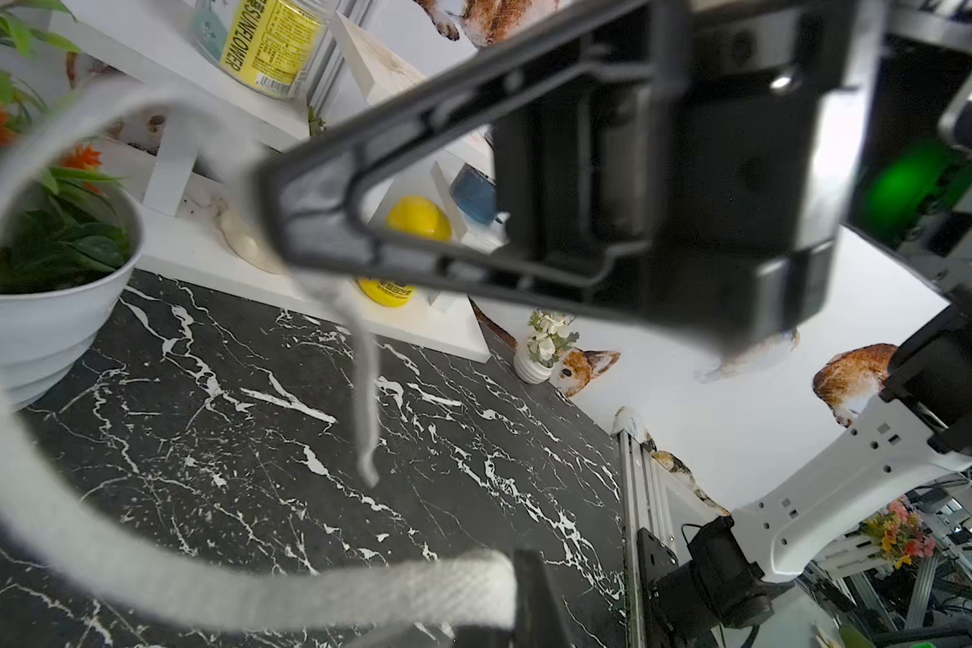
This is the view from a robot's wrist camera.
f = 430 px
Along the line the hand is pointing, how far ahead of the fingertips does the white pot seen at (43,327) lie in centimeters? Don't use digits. twelve centimetres
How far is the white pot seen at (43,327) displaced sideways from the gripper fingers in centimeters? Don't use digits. left by twenty-two centimetres
